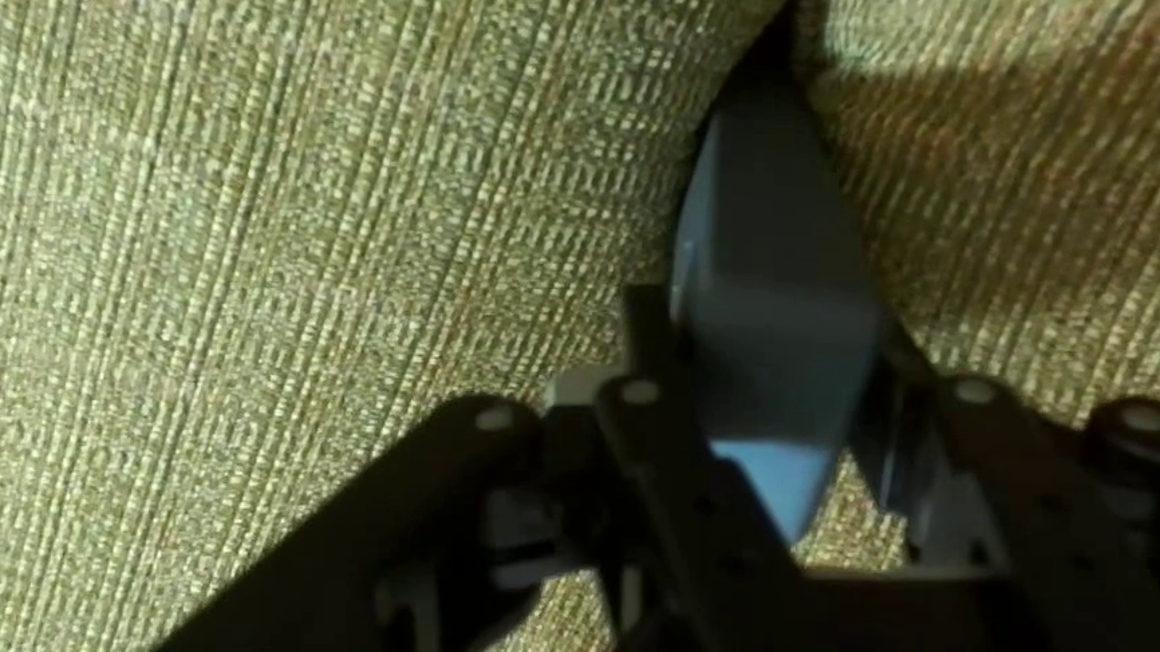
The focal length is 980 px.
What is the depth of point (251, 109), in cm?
19.5
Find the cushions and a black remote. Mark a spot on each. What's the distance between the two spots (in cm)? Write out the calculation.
Cushions: pixel (277, 114), depth ≈ 19.6 cm
Black remote: pixel (781, 226), depth ≈ 16.0 cm
Gap in the image plane ≈ 9.5 cm
Depth gap = 19.6 - 16.0 = 3.6 cm
Total distance = sqrt(gap in the image plane^2 + depth gap^2) = sqrt(9.5^2 + 3.6^2) = 10.2 cm
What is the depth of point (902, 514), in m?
0.139
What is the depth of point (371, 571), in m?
0.093
